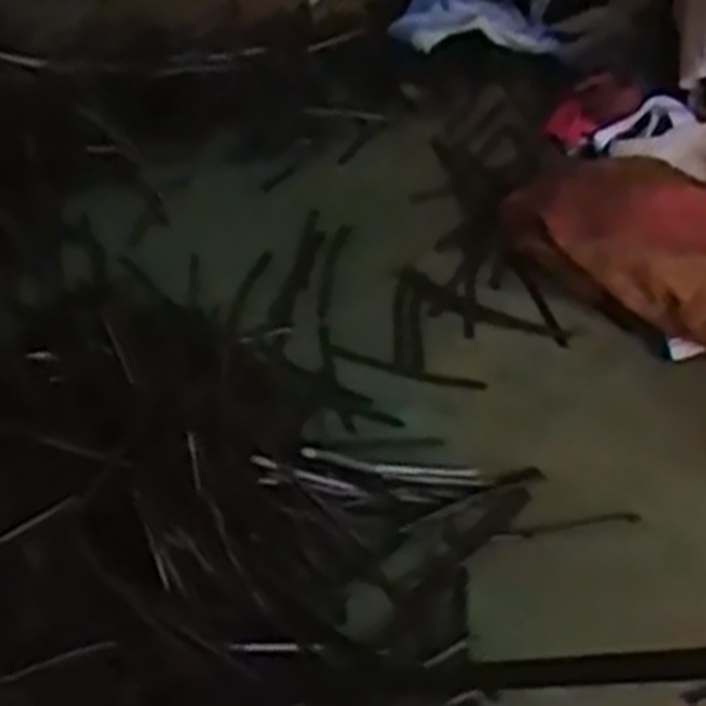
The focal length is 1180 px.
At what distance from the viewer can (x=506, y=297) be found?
2.448ft

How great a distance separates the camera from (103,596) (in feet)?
1.759

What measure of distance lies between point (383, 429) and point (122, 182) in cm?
30.3

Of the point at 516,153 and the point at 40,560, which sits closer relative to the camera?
the point at 40,560

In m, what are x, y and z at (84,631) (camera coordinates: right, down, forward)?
(-0.123, 0.127, 0.529)

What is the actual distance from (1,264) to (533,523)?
0.406 meters

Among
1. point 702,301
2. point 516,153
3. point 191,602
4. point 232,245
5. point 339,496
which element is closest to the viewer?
point 191,602

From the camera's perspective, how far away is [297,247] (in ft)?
2.544

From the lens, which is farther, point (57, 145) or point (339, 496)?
point (57, 145)

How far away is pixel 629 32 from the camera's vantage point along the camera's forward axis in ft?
2.968

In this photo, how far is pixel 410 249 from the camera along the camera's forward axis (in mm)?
769

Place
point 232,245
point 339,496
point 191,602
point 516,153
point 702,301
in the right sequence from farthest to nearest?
point 516,153
point 232,245
point 702,301
point 339,496
point 191,602

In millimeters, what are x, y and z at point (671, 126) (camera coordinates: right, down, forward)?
(217, -154, 827)

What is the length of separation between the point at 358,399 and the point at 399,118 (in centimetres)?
31.5

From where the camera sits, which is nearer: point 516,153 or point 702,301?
point 702,301

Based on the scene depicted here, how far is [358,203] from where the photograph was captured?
812mm

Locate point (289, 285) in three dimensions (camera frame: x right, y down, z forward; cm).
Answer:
(-4.0, -4.3, 75.1)

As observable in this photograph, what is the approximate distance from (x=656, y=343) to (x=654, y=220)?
72 millimetres

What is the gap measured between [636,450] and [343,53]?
461 mm

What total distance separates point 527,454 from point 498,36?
16.41 inches

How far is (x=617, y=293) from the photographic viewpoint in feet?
2.290

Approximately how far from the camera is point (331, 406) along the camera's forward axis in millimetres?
671

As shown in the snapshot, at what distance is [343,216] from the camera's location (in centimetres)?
80.4
